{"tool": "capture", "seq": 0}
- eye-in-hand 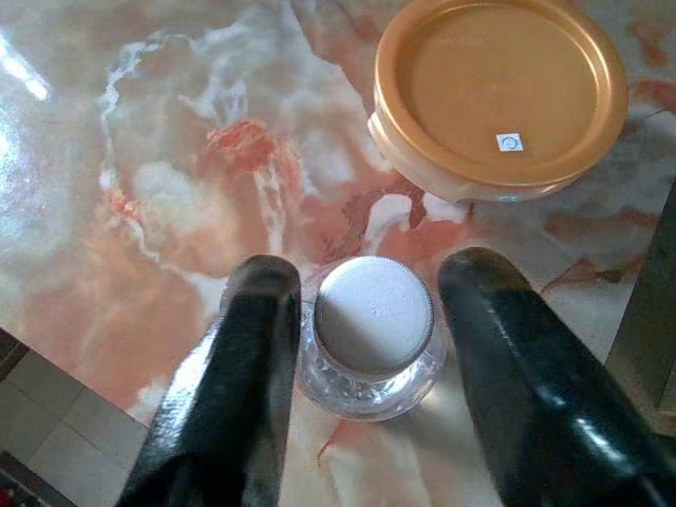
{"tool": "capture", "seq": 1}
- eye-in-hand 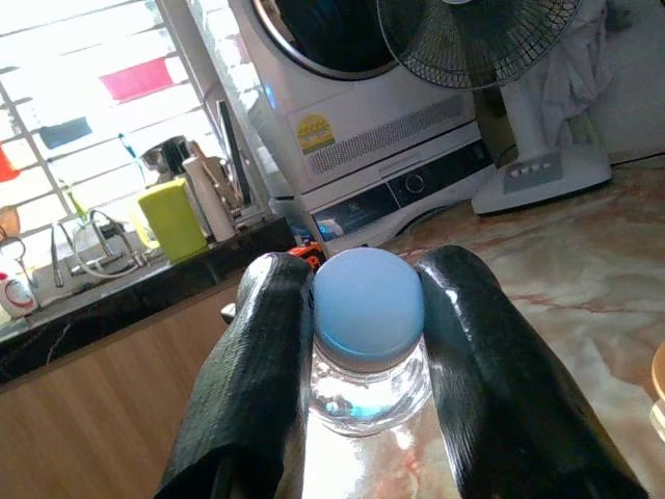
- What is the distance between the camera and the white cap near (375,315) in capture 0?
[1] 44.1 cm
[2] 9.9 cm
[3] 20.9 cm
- [2]
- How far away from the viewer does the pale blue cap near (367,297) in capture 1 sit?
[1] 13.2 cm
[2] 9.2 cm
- [2]
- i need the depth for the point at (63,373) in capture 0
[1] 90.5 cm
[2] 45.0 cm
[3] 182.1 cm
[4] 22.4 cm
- [4]
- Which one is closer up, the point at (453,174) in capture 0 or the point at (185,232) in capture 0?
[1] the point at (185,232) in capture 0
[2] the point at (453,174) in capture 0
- [2]
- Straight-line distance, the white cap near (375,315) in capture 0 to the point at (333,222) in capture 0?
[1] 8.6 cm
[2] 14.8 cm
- [2]
